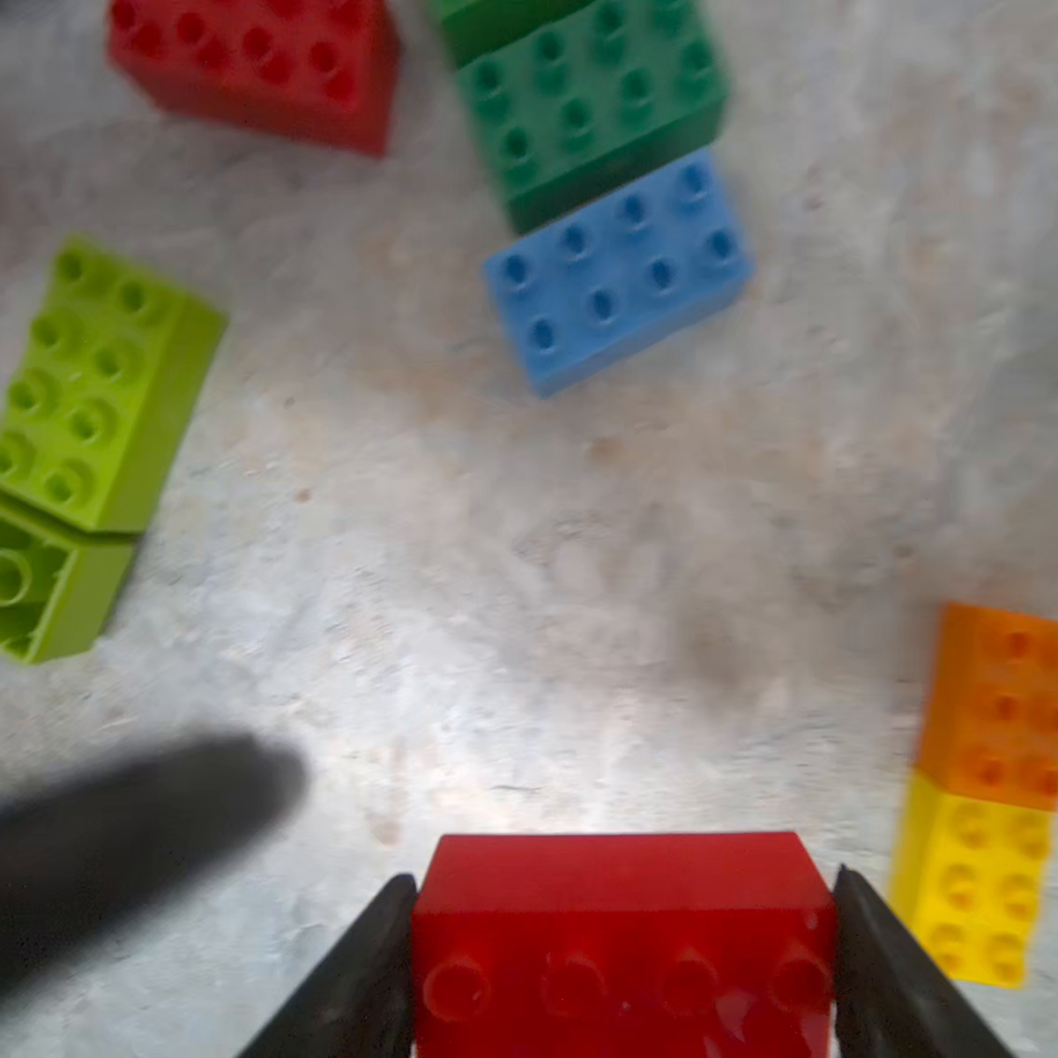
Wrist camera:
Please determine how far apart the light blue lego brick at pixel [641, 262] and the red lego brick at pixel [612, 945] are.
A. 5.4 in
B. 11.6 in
A
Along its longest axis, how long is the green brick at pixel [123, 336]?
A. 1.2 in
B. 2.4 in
B
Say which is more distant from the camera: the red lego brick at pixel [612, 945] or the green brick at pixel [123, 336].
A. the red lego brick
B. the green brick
B
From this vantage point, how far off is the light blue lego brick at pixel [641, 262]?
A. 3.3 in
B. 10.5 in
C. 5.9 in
C
